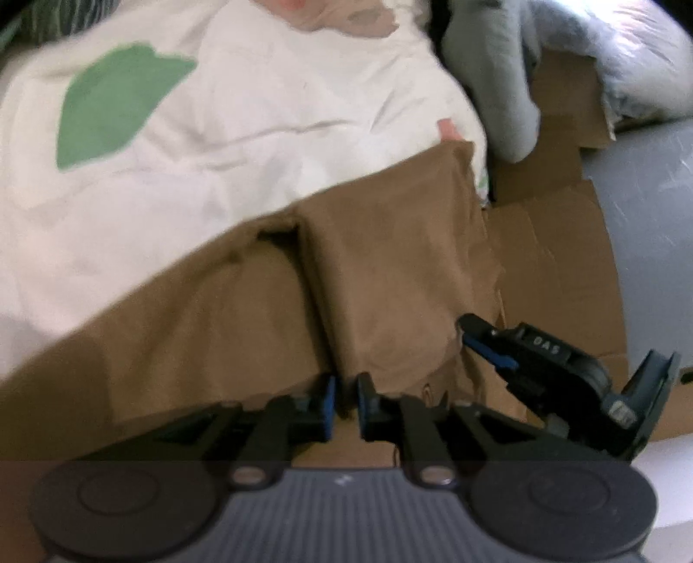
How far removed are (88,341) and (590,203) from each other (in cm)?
59.8

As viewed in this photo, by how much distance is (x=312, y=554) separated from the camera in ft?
0.121

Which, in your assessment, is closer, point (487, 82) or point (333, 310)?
point (333, 310)

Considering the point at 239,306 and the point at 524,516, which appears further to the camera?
the point at 239,306

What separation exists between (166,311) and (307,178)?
10.2cm

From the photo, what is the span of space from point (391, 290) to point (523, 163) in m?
0.381

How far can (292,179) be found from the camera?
155mm

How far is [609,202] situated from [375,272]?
19.65 inches

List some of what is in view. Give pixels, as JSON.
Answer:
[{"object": "white patterned bedsheet", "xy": [225, 143]}]

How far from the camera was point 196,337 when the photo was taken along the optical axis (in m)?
0.109

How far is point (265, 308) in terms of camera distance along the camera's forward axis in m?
0.133

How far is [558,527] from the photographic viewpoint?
0.034 metres

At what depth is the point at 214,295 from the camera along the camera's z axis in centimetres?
11.8

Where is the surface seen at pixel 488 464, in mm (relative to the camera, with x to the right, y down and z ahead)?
(30, 36, 58)

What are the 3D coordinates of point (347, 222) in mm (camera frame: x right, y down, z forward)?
(0, -36, 159)

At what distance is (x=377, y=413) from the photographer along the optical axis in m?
0.095

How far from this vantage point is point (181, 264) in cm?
10.3

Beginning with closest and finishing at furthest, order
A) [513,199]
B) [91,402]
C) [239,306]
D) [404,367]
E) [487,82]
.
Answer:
1. [91,402]
2. [239,306]
3. [404,367]
4. [487,82]
5. [513,199]
